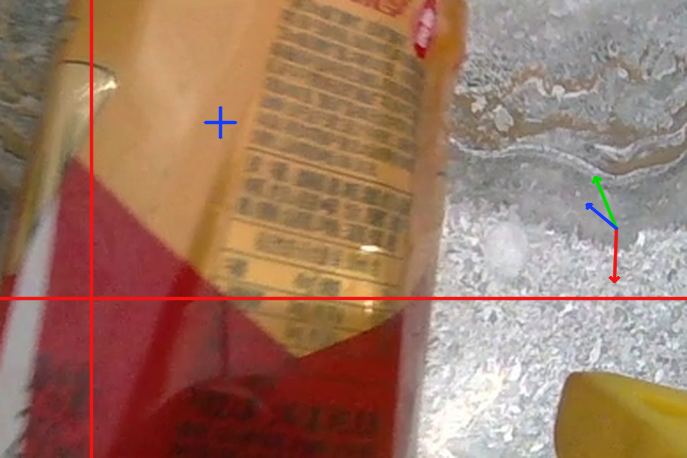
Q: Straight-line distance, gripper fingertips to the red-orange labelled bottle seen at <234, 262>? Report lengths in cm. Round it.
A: 3 cm
